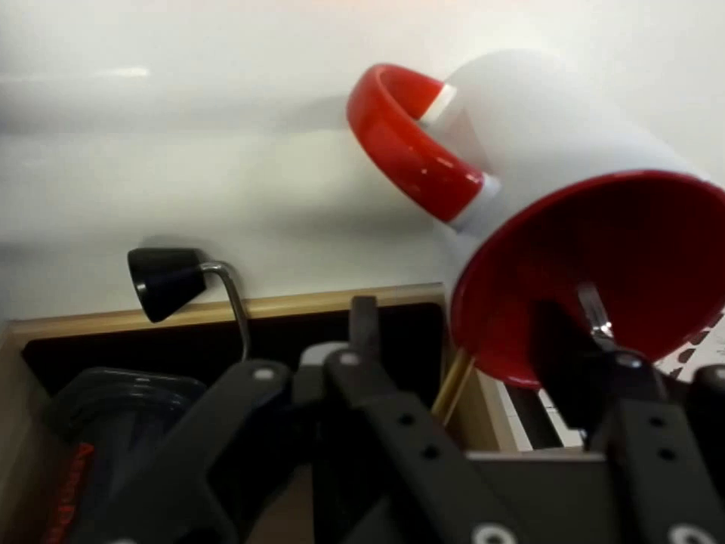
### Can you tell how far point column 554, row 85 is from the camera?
20.1 centimetres

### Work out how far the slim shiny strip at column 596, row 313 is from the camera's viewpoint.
19.1 centimetres

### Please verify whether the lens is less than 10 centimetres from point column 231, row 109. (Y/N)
N

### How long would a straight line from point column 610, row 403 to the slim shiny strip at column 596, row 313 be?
9.0 centimetres

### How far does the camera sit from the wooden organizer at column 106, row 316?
30.6 centimetres

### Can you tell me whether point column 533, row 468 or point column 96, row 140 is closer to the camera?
Point column 533, row 468

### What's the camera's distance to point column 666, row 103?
25.2 centimetres

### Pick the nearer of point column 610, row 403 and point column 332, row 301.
Point column 610, row 403

